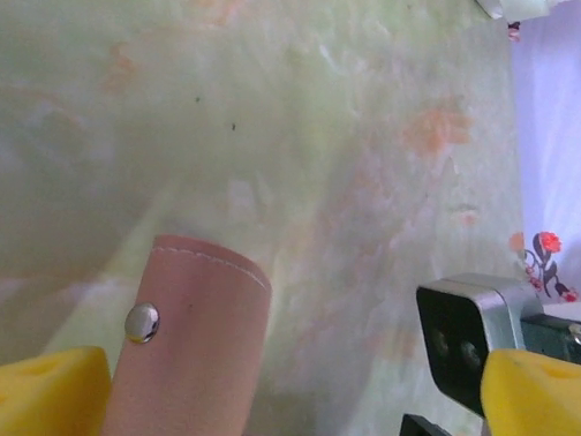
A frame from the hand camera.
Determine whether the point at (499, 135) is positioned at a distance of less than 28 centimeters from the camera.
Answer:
No
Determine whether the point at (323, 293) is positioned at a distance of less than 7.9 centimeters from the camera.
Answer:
No
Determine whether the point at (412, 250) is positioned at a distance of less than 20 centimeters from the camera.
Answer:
No
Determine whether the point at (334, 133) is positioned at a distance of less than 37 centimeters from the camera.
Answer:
Yes
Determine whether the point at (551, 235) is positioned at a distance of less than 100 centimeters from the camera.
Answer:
Yes
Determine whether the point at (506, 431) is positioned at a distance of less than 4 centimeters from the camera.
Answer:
No
